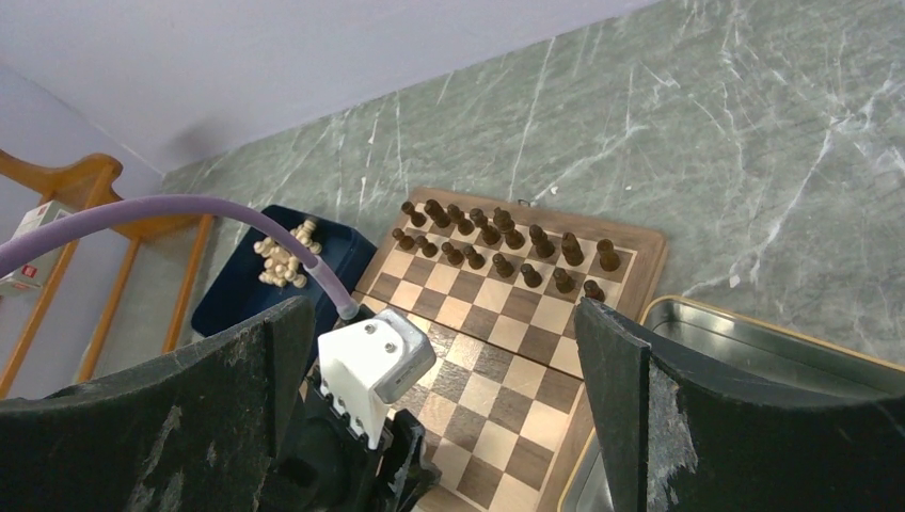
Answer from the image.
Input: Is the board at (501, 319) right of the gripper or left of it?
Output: right
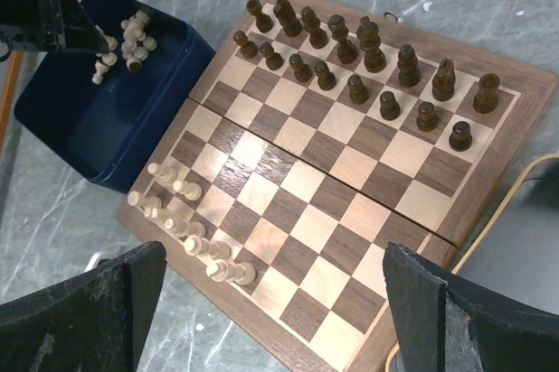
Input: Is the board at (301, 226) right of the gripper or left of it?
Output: right
